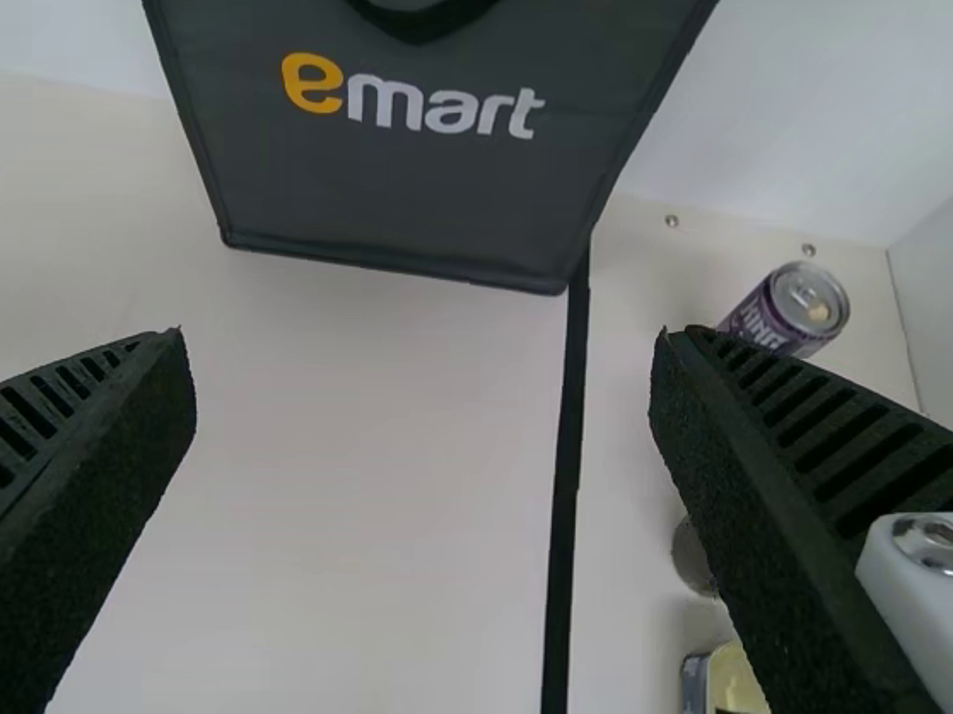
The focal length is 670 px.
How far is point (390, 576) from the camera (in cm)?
45.2
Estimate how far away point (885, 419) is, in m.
0.08
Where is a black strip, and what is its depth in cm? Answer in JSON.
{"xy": [569, 424], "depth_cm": 52.5}
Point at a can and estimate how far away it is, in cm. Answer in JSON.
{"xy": [795, 313], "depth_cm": 42.5}
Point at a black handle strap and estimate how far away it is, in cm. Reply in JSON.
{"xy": [398, 23], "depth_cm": 33.7}
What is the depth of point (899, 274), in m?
0.65
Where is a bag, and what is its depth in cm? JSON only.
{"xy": [419, 81], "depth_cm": 37.6}
